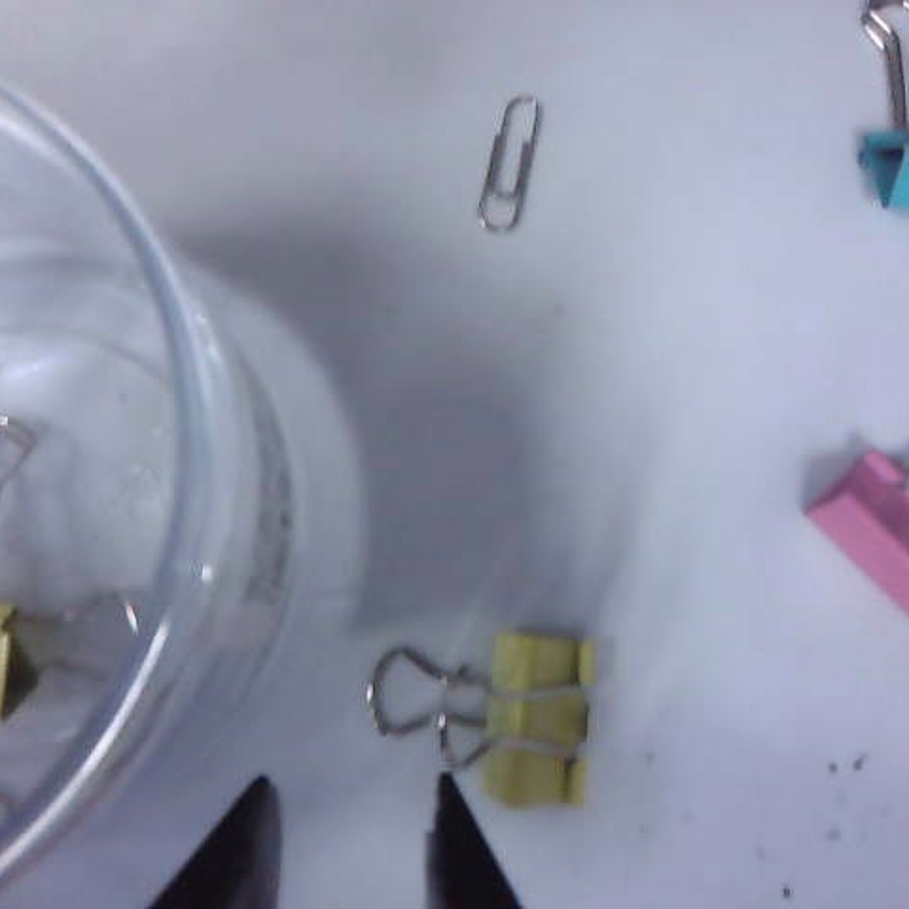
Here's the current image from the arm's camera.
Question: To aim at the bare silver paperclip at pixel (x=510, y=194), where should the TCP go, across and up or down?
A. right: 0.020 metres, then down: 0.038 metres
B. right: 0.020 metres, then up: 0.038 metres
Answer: B

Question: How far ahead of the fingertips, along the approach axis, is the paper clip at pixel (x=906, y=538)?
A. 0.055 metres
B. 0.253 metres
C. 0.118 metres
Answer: A

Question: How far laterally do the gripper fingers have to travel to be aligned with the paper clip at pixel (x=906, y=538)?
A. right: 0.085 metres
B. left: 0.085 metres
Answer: A

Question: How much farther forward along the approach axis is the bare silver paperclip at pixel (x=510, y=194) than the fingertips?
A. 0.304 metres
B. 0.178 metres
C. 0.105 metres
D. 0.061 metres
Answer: C

